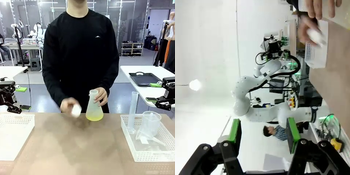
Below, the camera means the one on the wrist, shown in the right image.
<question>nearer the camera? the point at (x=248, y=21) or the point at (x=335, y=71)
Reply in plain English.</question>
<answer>The point at (x=335, y=71) is closer.</answer>
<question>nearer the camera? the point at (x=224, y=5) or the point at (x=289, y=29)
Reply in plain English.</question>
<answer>The point at (x=289, y=29) is closer.</answer>
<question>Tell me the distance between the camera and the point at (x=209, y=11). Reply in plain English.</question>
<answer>It's roughly 369 centimeters from the lens.</answer>
